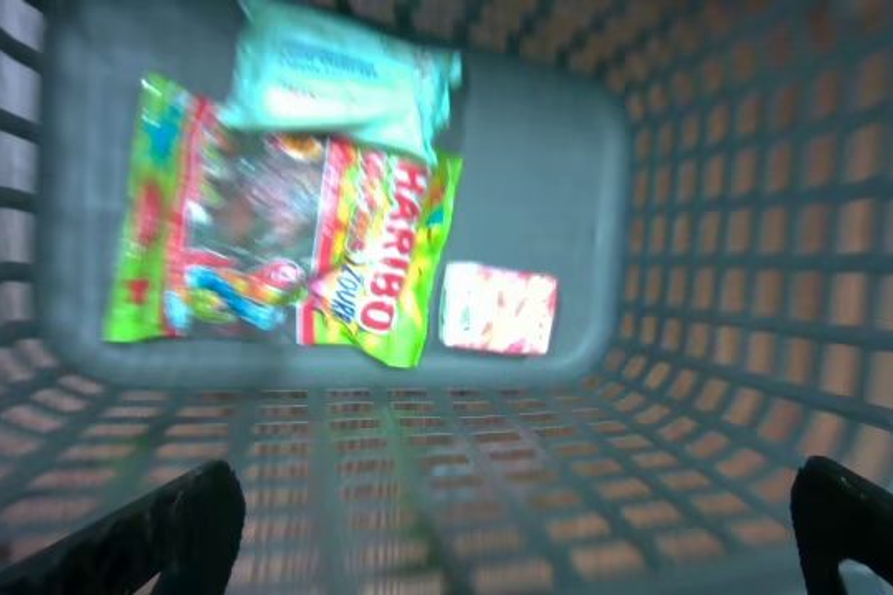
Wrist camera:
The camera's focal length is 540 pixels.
gripper move toward the packet @ <329, 76> ... Left 0.105 metres, up 0.052 metres, forward 0.247 metres
